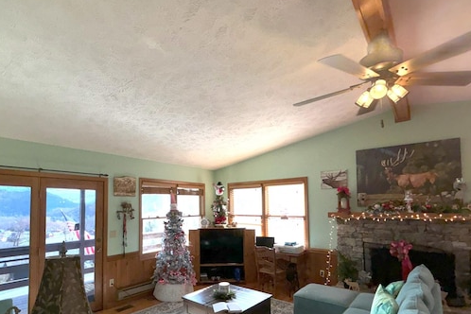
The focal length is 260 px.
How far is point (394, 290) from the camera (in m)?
2.527
